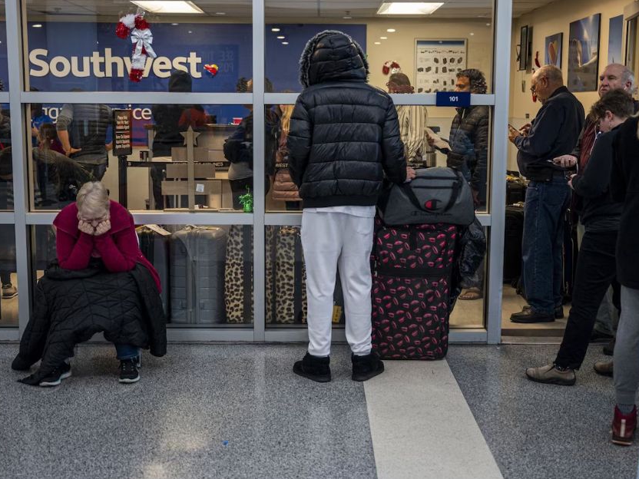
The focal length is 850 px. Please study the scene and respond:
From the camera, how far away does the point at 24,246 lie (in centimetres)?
504

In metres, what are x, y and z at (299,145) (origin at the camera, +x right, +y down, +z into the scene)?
(-0.10, -0.46, 4.19)

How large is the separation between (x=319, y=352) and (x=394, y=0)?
2.11m

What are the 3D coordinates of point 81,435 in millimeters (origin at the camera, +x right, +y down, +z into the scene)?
(-1016, 839, 3655)

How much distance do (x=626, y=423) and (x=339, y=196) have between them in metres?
1.68

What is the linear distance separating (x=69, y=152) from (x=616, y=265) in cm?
316

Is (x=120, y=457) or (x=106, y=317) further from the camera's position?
(x=106, y=317)

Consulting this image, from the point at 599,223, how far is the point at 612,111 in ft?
1.78

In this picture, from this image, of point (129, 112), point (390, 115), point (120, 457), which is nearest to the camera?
point (120, 457)

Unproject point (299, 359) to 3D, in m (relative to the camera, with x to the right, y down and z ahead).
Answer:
(-0.11, 0.67, 4.77)

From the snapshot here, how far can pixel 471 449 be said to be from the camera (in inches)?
138

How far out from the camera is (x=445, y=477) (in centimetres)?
323

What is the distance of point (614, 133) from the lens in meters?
3.80

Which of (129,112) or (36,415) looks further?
(129,112)

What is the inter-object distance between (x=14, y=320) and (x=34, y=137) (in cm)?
112

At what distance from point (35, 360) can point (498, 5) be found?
319 cm

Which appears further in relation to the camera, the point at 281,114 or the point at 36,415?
the point at 281,114

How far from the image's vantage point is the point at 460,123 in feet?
16.1

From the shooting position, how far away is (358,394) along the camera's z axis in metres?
4.18

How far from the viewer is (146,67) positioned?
494 centimetres

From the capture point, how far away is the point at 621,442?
353 cm

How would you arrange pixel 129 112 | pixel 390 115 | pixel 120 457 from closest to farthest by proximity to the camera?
pixel 120 457 < pixel 390 115 < pixel 129 112

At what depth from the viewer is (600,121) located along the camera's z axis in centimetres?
424
